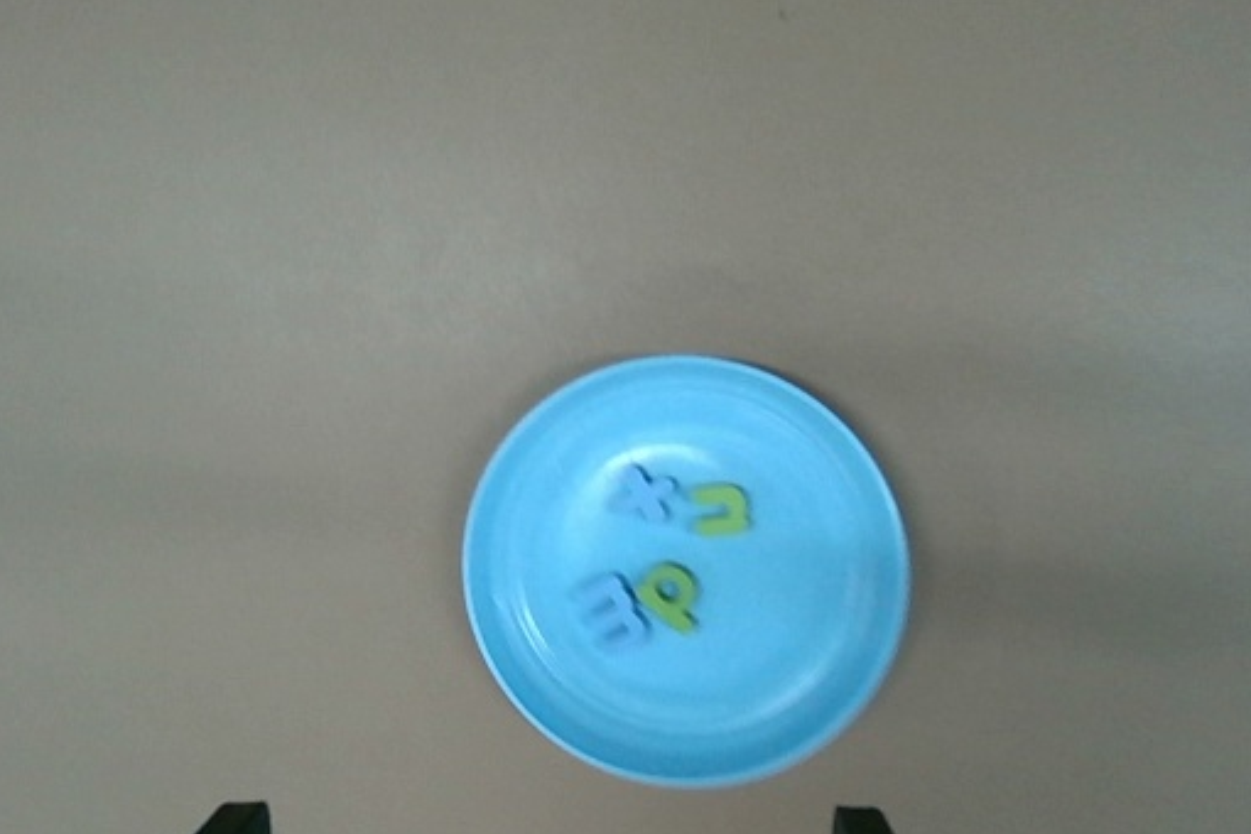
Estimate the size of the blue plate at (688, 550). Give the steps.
Real size ≈ 20.0 cm
Edge pixels: (464, 571), (908, 571)
Size in pixels = 908 - 464 = 444 px
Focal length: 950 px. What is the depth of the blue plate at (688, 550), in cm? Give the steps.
Depth = focal length · real size / size in pixels = 950 · 20.0 / 444 = 42.8 cm
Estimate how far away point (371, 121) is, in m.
0.43
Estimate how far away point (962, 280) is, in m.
0.41
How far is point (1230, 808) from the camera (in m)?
0.45
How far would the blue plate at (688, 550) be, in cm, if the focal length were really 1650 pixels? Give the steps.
Depth = focal length · real size / size in pixels = 1650 · 20.0 / 444 = 74.3 cm
